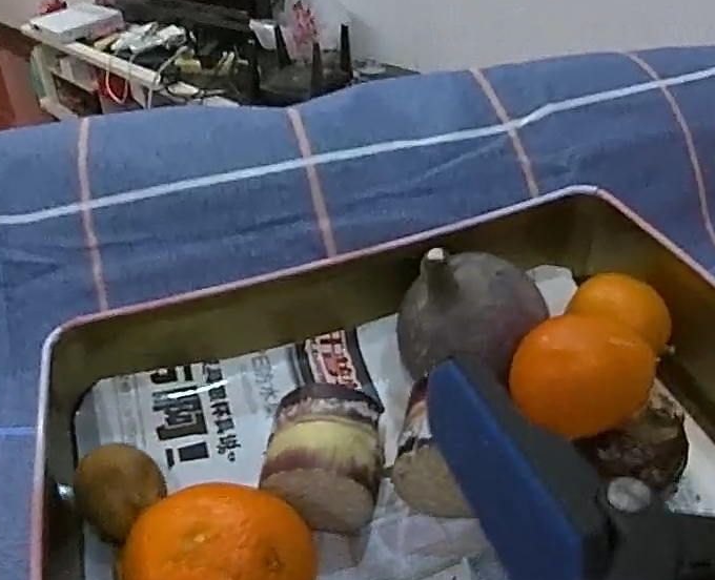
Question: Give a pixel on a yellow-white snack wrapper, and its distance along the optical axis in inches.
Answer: Can't see any yellow-white snack wrapper.

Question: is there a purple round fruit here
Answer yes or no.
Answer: Yes.

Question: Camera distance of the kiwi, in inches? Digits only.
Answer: 6.4

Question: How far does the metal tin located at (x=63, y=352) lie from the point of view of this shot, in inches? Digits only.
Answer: 7.1

